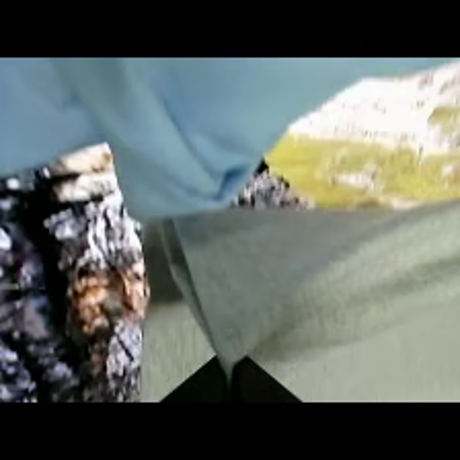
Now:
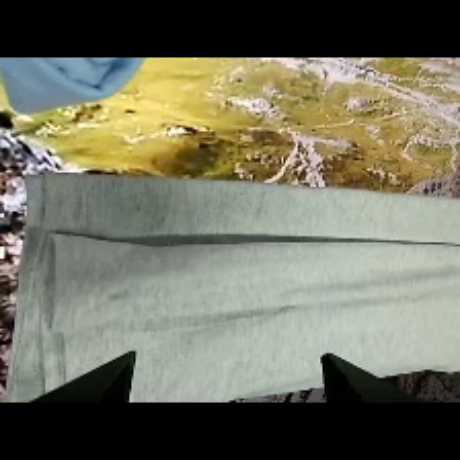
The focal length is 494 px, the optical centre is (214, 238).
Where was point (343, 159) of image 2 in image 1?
hidden
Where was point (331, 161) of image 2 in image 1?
hidden
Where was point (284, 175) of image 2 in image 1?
hidden
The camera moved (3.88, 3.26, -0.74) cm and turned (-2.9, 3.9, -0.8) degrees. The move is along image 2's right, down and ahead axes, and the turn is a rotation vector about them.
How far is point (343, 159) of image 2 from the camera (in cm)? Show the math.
Match in image 1: hidden, so can't triangulate
Estimated depth ≈ 35.9 cm
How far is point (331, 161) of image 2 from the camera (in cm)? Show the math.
Match in image 1: hidden, so can't triangulate
Estimated depth ≈ 35.5 cm
